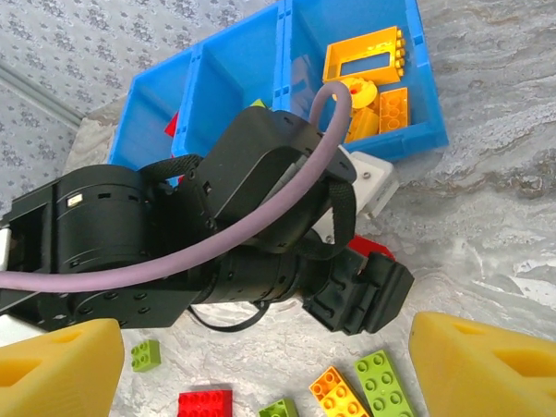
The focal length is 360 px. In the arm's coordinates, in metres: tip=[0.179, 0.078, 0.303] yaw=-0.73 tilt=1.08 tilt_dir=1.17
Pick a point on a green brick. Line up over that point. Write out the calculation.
Green brick: pixel (378, 377)
Where the gripper would land: (444, 387)
Error right in the picture ≈ -0.048 m
Error up in the picture ≈ 0.009 m
Picture right, in the arm's axes = (cos(yaw), sin(yaw)) = (cos(-0.73), sin(-0.73)) = (0.745, -0.667)
Picture up, in the arm's axes = (-sin(yaw), cos(yaw)) = (0.667, 0.745)
Move = error right × picture right + error up × picture up = -0.048 × (0.745, -0.667) + 0.009 × (0.667, 0.745) = (-0.030, 0.039) m
New position = tip + move = (0.179, 0.078) + (-0.030, 0.039) = (0.149, 0.117) m
Length of the move = √((-0.030)² + 0.039²) = 0.049 m
Lined up before moving (within 0.02 m)? 0.049 ≥ 0.02, so no
